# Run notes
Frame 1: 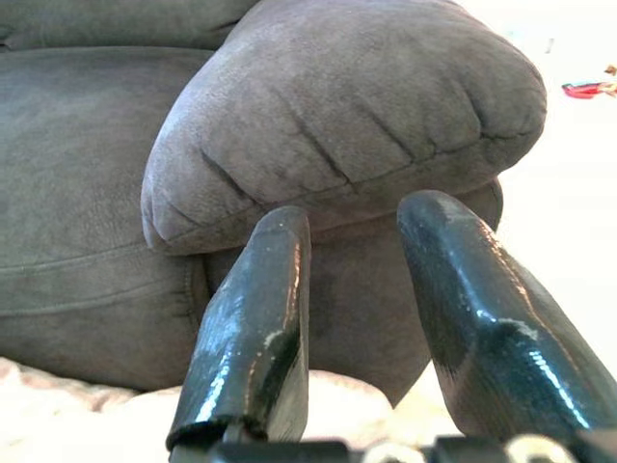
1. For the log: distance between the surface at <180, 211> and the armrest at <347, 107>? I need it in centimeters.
11.6
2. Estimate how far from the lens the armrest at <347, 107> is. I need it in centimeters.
19.9
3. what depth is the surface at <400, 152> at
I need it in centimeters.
20.0
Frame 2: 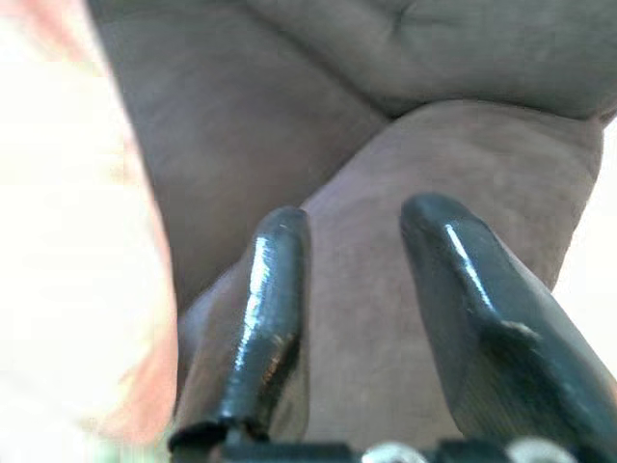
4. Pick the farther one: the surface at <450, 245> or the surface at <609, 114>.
surface at <609, 114>
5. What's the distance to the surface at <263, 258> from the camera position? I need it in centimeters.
6.7
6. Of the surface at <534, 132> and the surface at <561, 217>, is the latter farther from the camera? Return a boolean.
False
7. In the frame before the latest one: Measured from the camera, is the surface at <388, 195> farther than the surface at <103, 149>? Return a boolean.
False
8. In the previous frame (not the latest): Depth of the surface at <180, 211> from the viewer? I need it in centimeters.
23.4
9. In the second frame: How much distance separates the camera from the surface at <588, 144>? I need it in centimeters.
54.9
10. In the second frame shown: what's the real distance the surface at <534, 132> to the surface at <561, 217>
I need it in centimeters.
15.3
